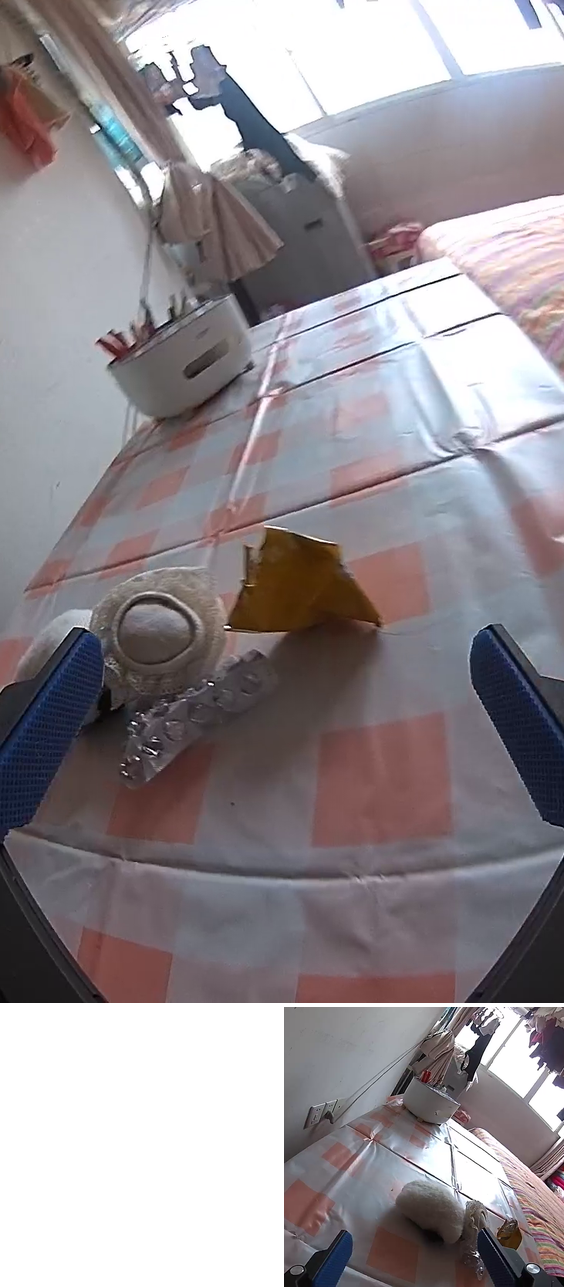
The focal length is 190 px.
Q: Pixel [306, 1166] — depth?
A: 8.3 in.
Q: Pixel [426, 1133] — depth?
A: 23.2 in.
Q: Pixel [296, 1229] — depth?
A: 5.4 in.
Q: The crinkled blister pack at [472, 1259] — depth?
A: 8.5 in.
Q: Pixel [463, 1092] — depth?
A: 80.9 in.
